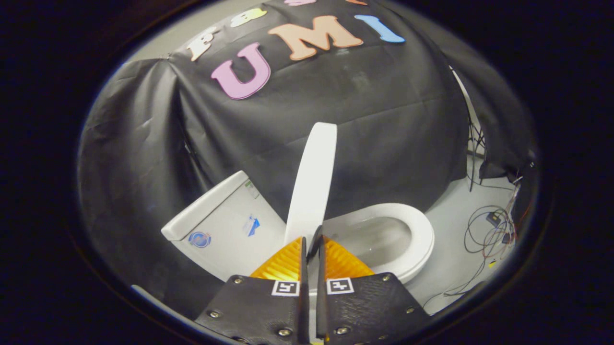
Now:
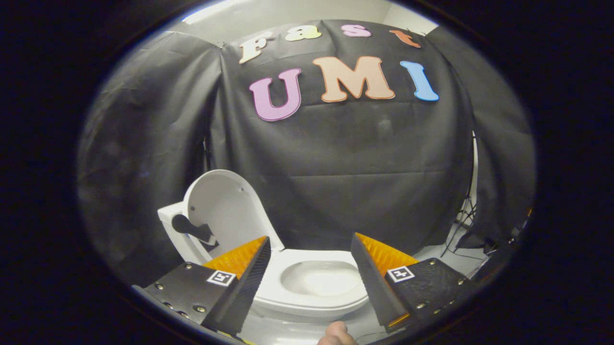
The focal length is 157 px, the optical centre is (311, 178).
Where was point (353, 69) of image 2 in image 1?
[311, 28]
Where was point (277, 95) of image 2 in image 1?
[243, 71]
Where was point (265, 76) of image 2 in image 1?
[224, 60]
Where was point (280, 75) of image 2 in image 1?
[239, 54]
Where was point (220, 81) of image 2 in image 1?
[179, 83]
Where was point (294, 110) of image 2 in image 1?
[266, 78]
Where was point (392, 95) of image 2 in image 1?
[360, 41]
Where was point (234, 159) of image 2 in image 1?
[222, 149]
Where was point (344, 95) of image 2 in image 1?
[313, 50]
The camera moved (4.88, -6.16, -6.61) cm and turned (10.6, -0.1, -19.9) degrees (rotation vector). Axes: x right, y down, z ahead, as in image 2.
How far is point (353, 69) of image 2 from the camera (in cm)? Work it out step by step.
Same point in image 1: (311, 28)
Lens distortion: too large to triangulate
Depth by eye ~ 55.5 cm
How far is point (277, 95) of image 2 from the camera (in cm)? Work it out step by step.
Same point in image 1: (243, 71)
Lens distortion: too large to triangulate
Depth by eye ~ 70.5 cm
